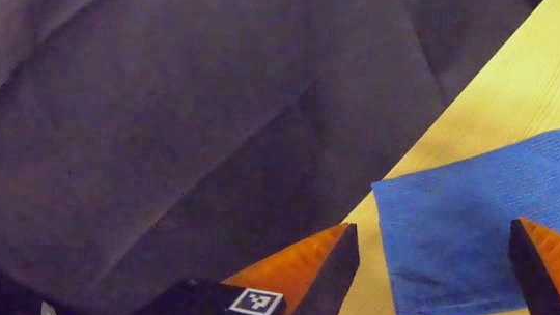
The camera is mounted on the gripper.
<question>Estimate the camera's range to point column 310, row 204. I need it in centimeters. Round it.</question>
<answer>71</answer>
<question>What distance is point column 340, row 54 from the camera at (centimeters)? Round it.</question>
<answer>57</answer>
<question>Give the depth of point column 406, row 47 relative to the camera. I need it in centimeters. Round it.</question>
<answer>60</answer>
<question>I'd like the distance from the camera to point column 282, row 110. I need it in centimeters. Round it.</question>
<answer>59</answer>
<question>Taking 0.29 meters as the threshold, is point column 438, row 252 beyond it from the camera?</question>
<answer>No.</answer>
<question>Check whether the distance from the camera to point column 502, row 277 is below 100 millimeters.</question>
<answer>No.</answer>
